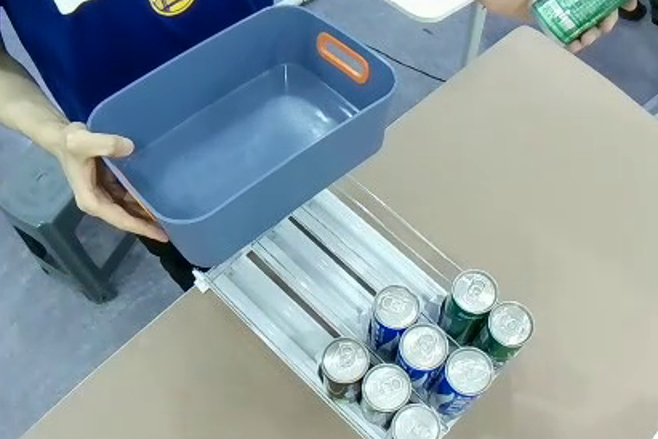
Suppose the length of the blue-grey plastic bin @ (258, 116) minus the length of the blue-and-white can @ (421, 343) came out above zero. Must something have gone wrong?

No.

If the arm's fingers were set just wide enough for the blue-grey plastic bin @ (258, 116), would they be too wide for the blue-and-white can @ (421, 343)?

Yes.

